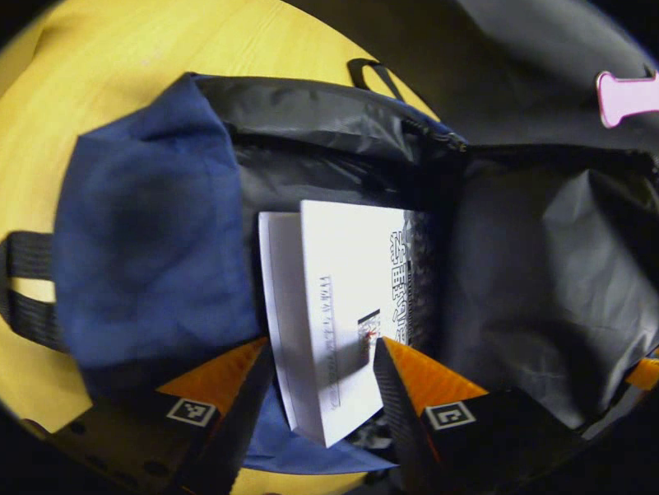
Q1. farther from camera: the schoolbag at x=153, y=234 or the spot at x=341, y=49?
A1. The spot at x=341, y=49.

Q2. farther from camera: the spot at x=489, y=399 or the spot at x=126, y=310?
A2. The spot at x=126, y=310.

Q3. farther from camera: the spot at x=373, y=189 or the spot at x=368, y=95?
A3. The spot at x=373, y=189.

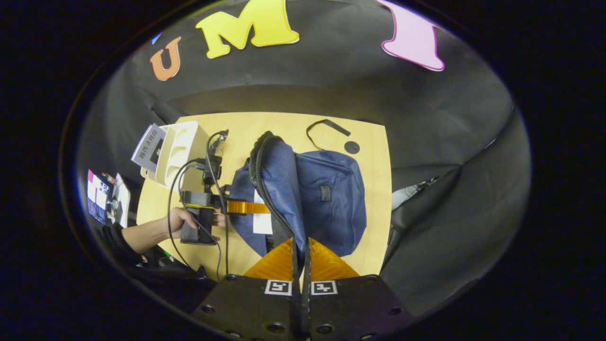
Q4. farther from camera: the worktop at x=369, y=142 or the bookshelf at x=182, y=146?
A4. The worktop.

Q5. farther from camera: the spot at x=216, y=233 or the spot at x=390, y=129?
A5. The spot at x=390, y=129.

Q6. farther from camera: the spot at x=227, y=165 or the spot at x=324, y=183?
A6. The spot at x=227, y=165.

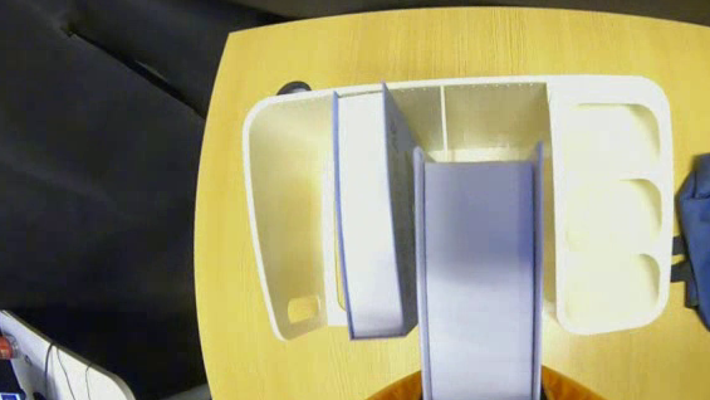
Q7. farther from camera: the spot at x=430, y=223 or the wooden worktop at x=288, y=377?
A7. The wooden worktop at x=288, y=377.

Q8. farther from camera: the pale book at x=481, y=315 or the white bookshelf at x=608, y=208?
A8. The white bookshelf.

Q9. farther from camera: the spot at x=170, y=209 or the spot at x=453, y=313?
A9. The spot at x=170, y=209.

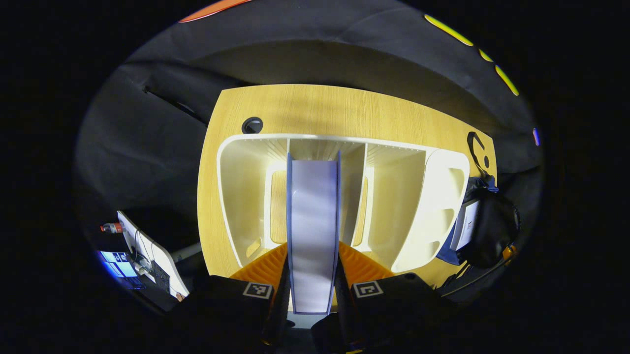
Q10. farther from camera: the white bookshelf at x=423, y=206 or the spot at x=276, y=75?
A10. The spot at x=276, y=75.

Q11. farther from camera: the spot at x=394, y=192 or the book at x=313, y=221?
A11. The spot at x=394, y=192.

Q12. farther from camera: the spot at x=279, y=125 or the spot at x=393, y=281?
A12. The spot at x=279, y=125.

